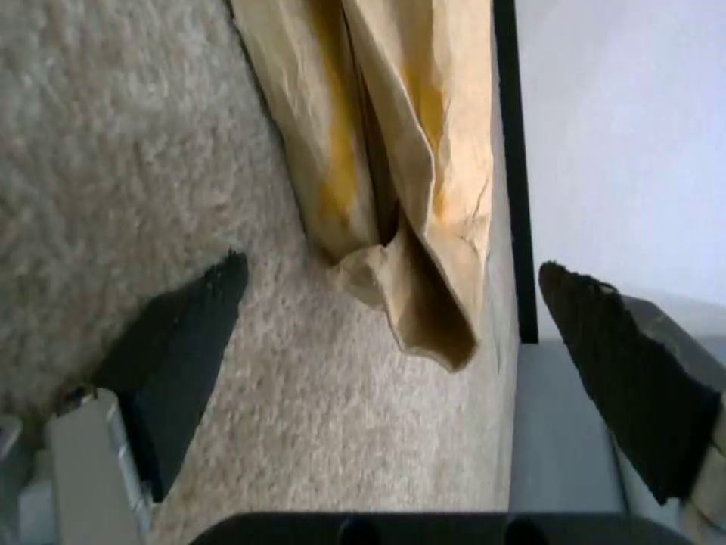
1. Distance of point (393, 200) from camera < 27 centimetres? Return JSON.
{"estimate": true}
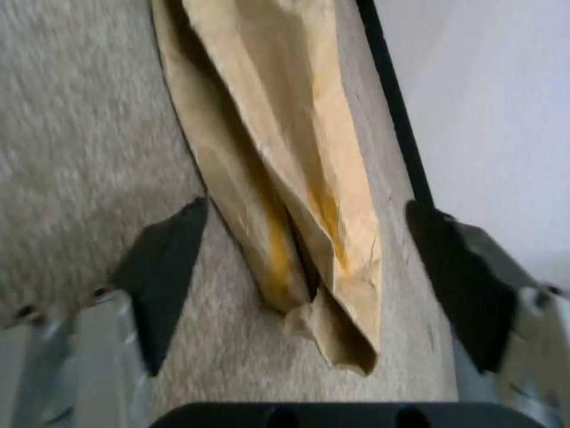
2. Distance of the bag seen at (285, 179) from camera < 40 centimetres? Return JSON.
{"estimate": true}
